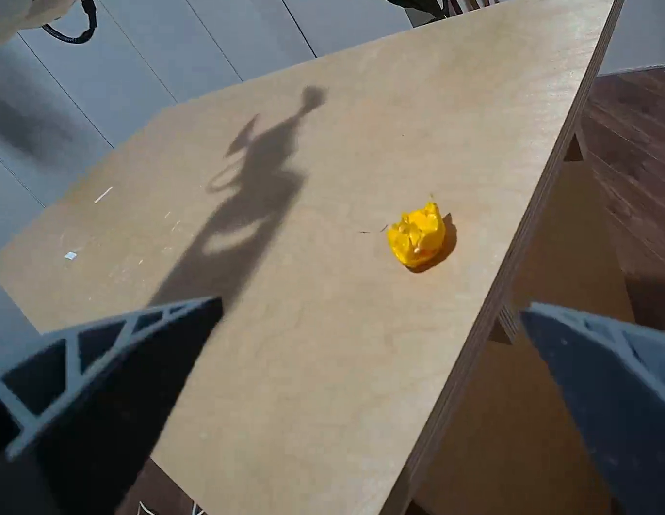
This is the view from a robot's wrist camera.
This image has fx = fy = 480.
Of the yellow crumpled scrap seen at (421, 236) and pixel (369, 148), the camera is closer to the yellow crumpled scrap seen at (421, 236).
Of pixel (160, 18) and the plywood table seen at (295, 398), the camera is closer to the plywood table seen at (295, 398).
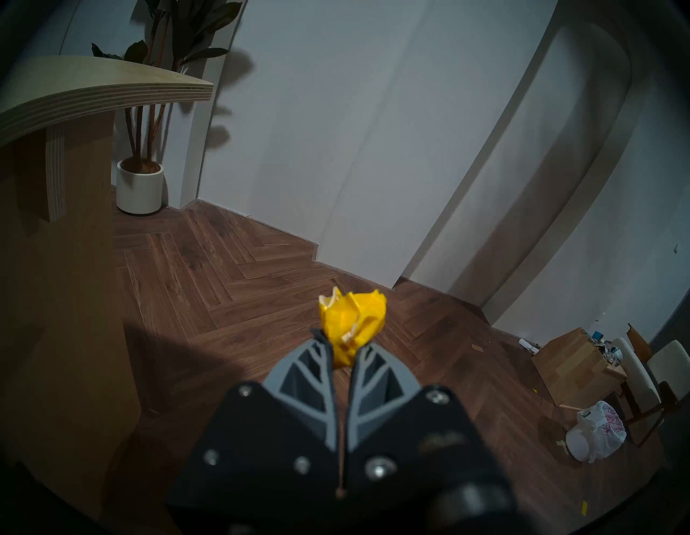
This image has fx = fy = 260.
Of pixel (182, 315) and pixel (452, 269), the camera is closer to pixel (182, 315).
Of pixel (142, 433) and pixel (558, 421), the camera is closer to pixel (142, 433).
